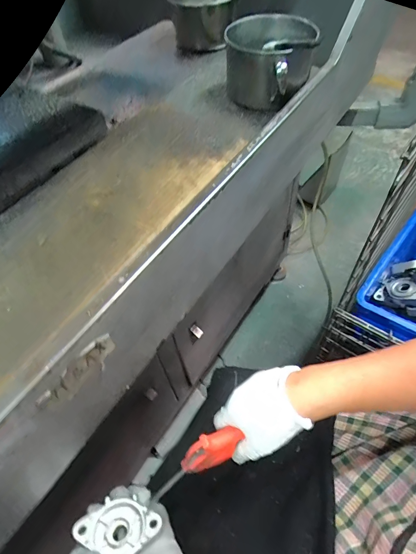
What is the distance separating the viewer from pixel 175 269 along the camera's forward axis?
381 mm

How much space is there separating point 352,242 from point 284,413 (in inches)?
51.58

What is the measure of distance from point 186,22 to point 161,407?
3.181ft

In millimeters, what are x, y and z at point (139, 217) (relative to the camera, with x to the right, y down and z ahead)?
(-78, -67, 388)

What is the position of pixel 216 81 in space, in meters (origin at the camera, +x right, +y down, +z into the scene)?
(0.016, -0.337, 0.589)

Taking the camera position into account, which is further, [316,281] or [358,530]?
[316,281]

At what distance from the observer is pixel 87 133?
46.8cm

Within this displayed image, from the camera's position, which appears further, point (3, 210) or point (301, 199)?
point (301, 199)

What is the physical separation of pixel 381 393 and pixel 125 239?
0.303 m

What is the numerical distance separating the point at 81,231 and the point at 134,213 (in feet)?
0.202

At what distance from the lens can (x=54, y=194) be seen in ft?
1.335

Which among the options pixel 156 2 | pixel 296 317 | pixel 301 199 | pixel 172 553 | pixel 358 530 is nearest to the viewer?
pixel 358 530

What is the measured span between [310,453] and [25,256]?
0.406 metres

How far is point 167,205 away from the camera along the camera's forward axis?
1.301 ft

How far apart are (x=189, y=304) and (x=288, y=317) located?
889 millimetres

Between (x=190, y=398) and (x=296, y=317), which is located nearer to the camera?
(x=190, y=398)

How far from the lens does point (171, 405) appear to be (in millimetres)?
1047

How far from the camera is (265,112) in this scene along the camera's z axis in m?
0.513

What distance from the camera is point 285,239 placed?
3.783 feet

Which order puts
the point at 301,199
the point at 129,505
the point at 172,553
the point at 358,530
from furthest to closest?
1. the point at 301,199
2. the point at 129,505
3. the point at 172,553
4. the point at 358,530

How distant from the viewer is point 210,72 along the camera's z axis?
0.623 m

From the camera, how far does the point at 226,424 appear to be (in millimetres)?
383

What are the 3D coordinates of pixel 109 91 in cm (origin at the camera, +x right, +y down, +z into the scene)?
(-17.7, -33.3, 61.0)
